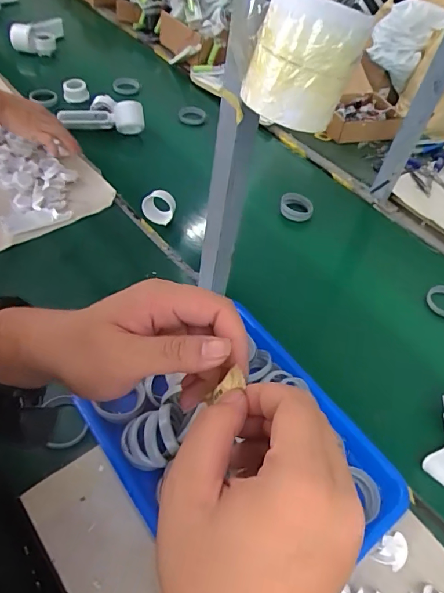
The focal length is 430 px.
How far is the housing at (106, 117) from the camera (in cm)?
96.2
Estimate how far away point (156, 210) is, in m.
0.75
